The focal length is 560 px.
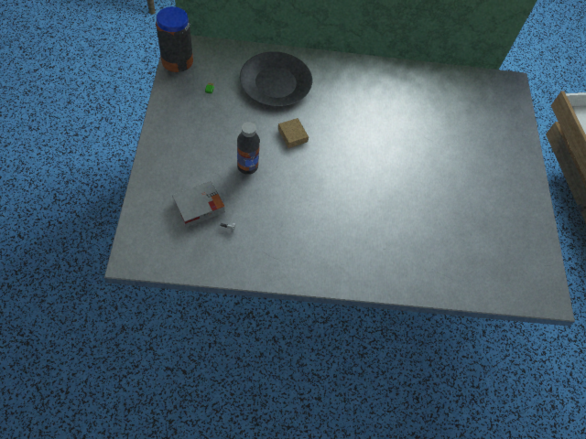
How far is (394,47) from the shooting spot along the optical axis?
5.582 feet

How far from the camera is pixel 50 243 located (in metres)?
1.943

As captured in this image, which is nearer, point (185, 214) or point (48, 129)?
point (185, 214)

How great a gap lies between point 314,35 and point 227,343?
1.000 m

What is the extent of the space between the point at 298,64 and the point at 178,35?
314 mm

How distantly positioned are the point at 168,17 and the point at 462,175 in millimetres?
778

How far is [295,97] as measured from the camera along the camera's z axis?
1391 mm

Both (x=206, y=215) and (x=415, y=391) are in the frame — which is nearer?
(x=206, y=215)

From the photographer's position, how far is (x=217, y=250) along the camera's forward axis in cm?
118.2

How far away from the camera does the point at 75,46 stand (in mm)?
2401

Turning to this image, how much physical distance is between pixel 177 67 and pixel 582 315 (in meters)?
1.599

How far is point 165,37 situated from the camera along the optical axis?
4.315 feet

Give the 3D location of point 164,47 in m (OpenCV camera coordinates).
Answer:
(-0.306, -0.411, 1.343)

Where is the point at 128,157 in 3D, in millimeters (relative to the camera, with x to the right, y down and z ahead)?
(-625, -235, 2145)

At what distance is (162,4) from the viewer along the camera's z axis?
2574 mm

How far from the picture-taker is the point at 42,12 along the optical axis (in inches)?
97.75

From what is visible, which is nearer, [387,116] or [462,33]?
[387,116]
